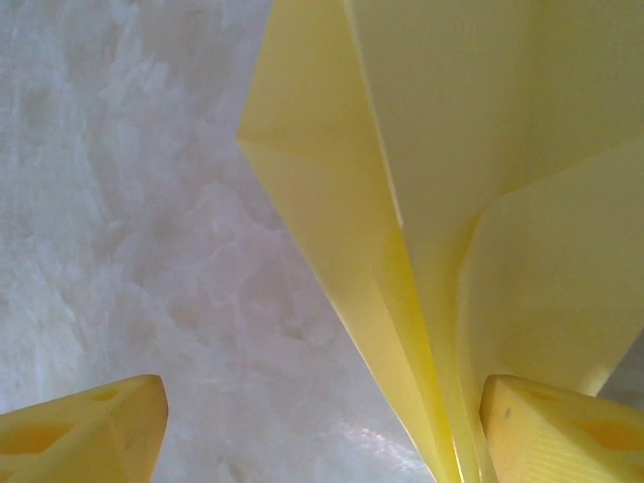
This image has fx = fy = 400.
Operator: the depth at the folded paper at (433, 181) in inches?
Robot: 4.4
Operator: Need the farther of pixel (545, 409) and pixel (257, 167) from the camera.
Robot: pixel (257, 167)
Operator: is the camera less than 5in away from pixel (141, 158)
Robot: nope
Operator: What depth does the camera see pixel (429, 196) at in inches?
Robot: 4.4
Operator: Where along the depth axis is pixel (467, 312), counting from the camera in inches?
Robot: 4.2
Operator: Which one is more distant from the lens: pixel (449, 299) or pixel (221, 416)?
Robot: pixel (221, 416)
